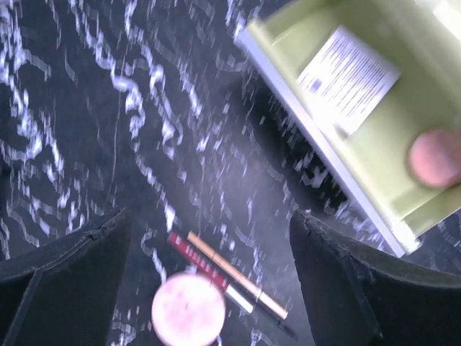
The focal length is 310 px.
Which way across the photo must the white square palette be dragged so that it reaches the larger copper-pink disc at x=188, y=311? Answer right or left.
Answer:
left
Which side should the gripper move toward to increase its distance from the smaller pink disc at x=440, y=159?
Answer:
left
Which way does the smaller pink disc at x=440, y=159 have to go in the picture to reach the larger copper-pink disc at x=188, y=311? Up or down?
Answer:
down
